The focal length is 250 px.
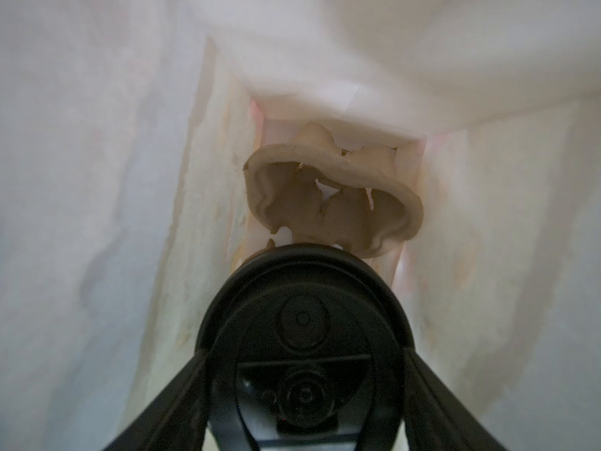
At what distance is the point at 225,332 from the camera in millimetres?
85

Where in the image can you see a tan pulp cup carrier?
[334,210]

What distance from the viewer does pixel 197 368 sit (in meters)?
0.09

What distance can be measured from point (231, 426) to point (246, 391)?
0.01 m

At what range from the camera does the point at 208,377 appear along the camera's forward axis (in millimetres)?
87

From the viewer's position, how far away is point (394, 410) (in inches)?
3.43

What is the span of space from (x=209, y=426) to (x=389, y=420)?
0.06 metres

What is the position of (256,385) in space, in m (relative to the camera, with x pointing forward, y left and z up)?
(0.086, 0.015, -0.050)

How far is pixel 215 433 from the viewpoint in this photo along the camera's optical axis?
87mm

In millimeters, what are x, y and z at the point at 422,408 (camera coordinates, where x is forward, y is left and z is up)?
(78, -38, -53)

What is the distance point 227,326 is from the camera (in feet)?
0.28

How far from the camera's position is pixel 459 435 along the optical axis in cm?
6.2

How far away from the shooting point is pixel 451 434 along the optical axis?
2.50 inches

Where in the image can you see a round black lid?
(303, 312)
